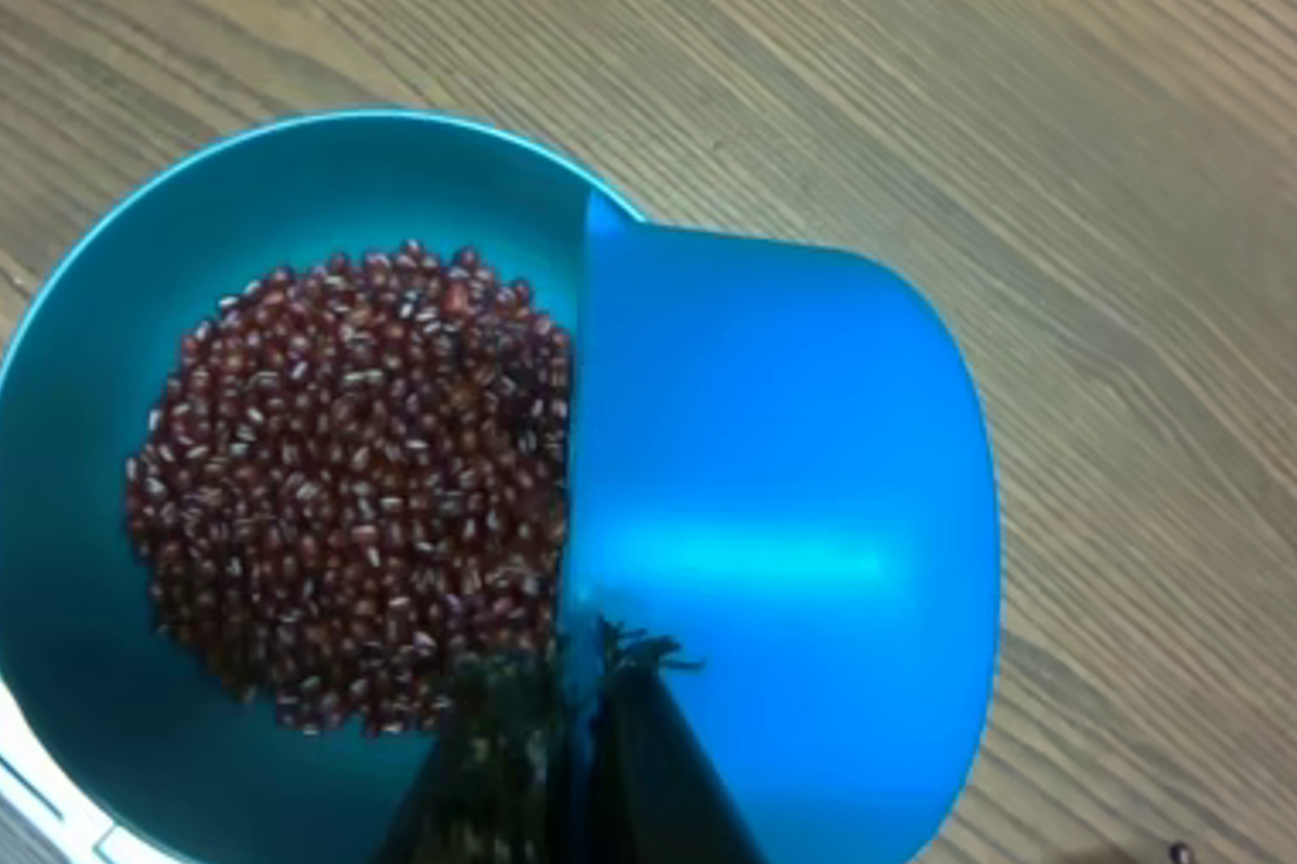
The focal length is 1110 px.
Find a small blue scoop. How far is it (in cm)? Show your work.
Location: (783, 544)
Opposite edges: (576, 538), (999, 565)
Size in pixels = √((999 - 576)² + (565 - 538)²) = 424 px
True size ≈ 4.0 cm
Depth = focal length · true size / size in pixels = 1110 · 4.0 / 424 = 10.5 cm
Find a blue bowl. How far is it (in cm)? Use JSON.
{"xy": [257, 800], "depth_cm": 25.1}
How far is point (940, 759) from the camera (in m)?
0.101
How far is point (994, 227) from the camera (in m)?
0.372
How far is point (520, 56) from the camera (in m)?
0.364
